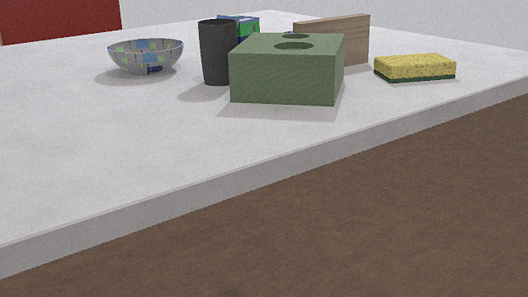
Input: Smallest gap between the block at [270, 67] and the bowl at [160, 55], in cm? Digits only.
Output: 12.1
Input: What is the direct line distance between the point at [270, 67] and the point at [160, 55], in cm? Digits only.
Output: 22.2
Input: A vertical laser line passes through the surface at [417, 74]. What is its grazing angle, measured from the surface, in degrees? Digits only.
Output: 2
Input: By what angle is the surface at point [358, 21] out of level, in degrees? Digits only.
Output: 90
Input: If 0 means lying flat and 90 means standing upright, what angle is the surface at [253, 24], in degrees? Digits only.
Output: 90
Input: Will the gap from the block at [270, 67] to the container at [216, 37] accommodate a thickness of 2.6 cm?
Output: Nope
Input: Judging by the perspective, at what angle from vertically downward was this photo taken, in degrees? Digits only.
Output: 68
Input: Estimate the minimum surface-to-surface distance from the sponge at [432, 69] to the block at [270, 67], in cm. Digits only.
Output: 5.2
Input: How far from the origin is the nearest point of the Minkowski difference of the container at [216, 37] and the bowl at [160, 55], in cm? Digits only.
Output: 6.0
